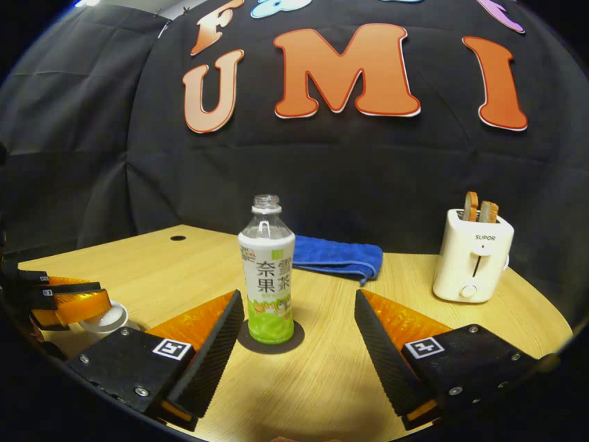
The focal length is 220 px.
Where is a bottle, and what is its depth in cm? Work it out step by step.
Position in the image: (265, 236)
Edges: (243, 269), (291, 269)
Apparent span = 291 - 243 = 48 px
Real span ~ 4.8 cm
Distance = focal length * real span / apparent span = 220 * 4.8 / 48 = 22.0 cm
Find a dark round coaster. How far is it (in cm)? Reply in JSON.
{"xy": [258, 347], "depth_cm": 22.4}
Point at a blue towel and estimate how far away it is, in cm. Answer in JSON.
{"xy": [323, 256], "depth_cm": 47.8}
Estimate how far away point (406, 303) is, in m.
0.312
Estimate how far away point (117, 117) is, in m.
0.700
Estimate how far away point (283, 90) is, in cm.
54.8
